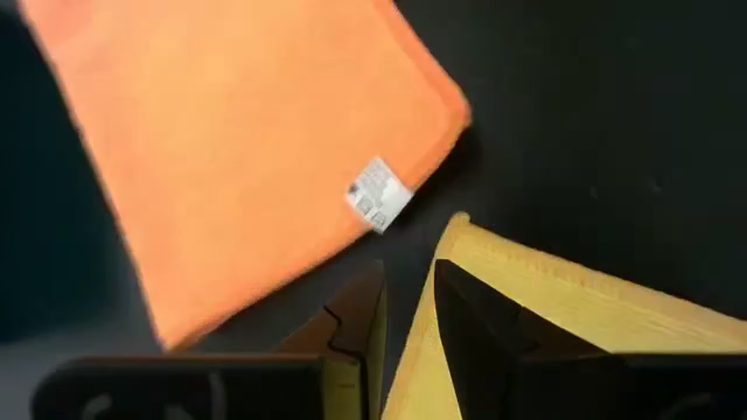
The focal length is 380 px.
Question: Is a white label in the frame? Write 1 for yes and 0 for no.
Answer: 1

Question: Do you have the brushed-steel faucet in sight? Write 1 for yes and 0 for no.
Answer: 0

